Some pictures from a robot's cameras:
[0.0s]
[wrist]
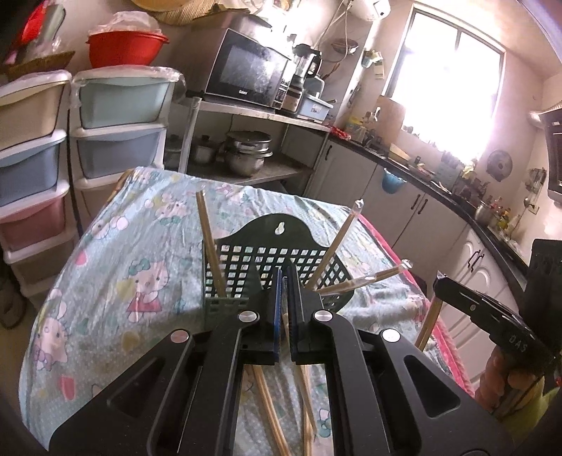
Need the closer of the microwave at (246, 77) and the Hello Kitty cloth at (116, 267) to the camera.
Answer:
the Hello Kitty cloth
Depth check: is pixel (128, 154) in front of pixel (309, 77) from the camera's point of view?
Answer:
yes
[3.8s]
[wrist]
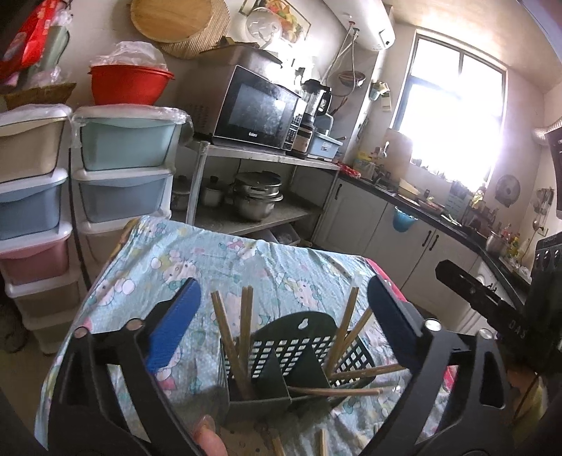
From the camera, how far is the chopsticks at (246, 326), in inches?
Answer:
approximately 7.4 in
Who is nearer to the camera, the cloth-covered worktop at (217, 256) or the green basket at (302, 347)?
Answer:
the green basket
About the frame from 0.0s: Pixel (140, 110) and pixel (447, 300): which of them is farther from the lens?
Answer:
pixel (140, 110)
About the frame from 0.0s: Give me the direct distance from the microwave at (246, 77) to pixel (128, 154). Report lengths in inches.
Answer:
approximately 20.2 in
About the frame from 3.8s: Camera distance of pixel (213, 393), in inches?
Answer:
approximately 8.4 in
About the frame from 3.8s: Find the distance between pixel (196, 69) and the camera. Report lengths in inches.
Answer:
approximately 25.8 in
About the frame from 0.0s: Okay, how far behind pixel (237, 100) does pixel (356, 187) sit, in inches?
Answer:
approximately 30.8 in
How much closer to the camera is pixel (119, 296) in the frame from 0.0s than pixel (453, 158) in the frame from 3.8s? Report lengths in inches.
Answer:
48.9 in
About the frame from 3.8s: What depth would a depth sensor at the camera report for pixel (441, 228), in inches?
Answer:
approximately 46.3 in
